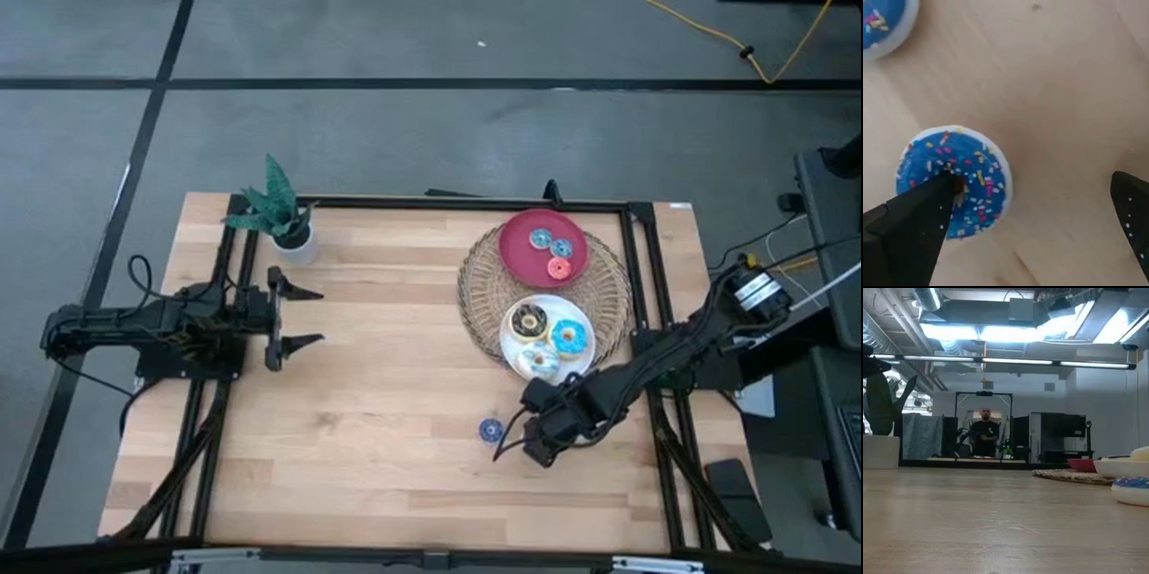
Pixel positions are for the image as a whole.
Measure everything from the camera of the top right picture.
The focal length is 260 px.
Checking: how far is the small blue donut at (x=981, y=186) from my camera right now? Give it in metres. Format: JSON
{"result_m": 0.098}
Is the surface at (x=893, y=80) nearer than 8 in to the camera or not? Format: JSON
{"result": true}
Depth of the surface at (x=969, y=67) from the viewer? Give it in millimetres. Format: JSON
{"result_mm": 106}
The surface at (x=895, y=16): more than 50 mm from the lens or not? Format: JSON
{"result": true}
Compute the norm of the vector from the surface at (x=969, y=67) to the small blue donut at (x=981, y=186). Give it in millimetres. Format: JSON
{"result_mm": 49}
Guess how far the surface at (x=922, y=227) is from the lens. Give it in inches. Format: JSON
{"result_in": 3.0}
